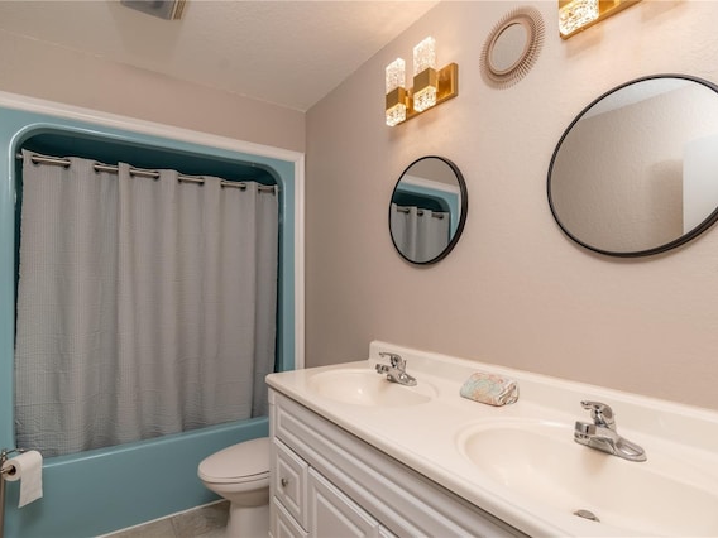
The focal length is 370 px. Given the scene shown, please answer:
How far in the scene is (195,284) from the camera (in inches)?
87.3

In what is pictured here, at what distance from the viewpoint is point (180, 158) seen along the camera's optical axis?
2236 mm

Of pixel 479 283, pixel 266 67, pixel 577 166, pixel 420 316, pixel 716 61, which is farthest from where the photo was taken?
pixel 266 67

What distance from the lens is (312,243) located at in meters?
2.31

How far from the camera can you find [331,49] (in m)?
1.77

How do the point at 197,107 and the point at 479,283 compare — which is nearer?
the point at 479,283

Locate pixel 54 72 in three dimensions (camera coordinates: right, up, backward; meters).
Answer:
(-1.43, 0.92, -1.73)

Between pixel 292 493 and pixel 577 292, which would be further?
pixel 292 493

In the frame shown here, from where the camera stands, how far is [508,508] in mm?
596

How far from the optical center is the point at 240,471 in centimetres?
160

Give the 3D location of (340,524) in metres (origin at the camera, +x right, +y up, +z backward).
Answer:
(-0.05, -0.71, -1.02)

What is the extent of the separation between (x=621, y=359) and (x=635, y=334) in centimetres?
7

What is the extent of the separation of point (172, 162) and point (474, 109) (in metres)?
1.88

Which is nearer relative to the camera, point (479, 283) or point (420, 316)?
point (479, 283)

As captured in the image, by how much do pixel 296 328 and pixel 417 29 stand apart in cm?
172

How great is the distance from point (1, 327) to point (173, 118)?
1.28m

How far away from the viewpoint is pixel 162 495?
1.91 meters

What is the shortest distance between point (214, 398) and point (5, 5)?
6.81ft

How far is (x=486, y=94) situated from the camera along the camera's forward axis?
1.27m

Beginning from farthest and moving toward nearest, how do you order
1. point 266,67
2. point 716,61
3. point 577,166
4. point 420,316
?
point 266,67 > point 420,316 > point 577,166 > point 716,61

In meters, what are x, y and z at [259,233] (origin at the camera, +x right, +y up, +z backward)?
(-0.66, 0.24, -2.45)

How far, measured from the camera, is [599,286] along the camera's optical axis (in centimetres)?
98

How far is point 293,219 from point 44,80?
4.42 feet
